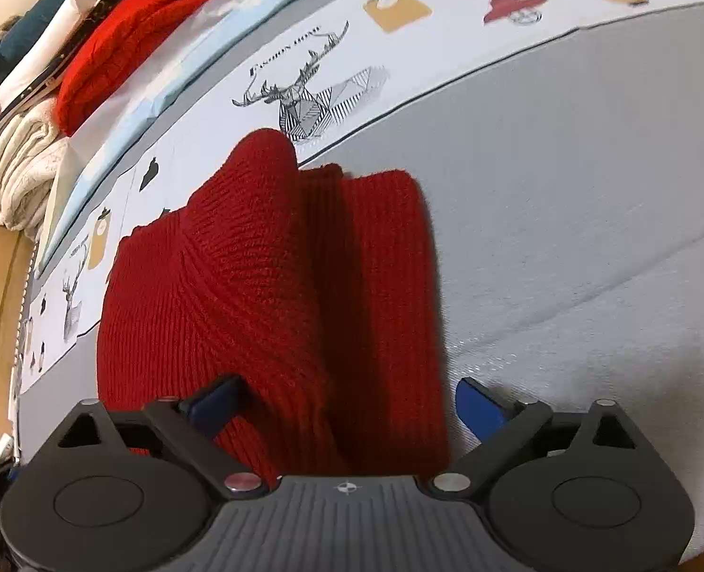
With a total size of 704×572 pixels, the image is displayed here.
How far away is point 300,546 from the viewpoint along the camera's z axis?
4.1 centimetres

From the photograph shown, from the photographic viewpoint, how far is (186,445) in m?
0.067

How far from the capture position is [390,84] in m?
0.273

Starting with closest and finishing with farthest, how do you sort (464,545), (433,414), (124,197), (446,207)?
(464,545)
(433,414)
(446,207)
(124,197)

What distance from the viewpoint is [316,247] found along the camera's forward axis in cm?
20.0

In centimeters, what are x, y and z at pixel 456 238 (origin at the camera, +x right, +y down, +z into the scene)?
(6.1, -2.8, 20.2)

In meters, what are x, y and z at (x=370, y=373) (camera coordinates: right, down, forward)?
(0.010, 0.044, 0.178)

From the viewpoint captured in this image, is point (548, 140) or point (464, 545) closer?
point (464, 545)

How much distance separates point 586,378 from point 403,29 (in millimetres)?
350

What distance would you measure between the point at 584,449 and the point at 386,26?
405mm

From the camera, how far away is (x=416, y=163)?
23.3 centimetres

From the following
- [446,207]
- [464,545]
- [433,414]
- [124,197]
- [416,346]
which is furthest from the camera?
[124,197]

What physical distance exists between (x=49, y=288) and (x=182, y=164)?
670 millimetres

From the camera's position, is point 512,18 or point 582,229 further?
point 512,18

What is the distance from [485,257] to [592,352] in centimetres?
7.9

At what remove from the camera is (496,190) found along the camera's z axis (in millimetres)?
198

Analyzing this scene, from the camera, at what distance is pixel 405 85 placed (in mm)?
263

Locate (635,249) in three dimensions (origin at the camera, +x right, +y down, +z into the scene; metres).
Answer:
(0.152, -0.020, 0.145)

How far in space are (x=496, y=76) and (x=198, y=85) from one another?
530 millimetres

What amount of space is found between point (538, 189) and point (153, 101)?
0.729 meters

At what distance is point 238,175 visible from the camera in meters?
0.182

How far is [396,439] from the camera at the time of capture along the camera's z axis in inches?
6.03

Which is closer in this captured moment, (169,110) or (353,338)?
(353,338)
